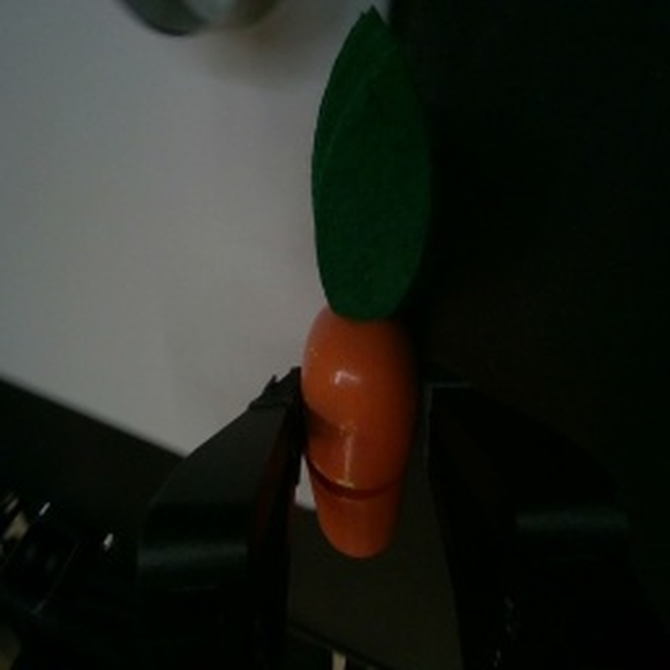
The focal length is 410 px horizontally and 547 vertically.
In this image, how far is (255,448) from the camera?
0.092m

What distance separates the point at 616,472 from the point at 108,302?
0.218 m

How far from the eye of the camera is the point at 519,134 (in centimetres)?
11.3

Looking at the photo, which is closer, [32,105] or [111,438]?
[32,105]

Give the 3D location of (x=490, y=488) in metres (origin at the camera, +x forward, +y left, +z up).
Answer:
(0.081, -0.031, -0.022)

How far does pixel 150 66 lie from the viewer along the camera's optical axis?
0.141m

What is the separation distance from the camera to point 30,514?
30.7 centimetres

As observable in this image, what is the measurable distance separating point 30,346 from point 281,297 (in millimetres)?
164

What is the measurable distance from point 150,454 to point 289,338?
11.6cm

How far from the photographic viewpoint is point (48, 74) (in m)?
0.155

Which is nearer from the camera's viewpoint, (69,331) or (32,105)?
(32,105)

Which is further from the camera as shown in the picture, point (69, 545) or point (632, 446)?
point (69, 545)

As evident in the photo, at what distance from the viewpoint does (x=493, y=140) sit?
116 millimetres

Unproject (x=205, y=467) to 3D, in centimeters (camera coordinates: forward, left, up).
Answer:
(8.5, 2.7, -2.0)

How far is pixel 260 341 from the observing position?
175 mm

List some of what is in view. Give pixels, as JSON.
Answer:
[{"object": "carrot", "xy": [359, 451]}]

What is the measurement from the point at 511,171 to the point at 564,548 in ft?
0.260

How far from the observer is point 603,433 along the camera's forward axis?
0.458 ft
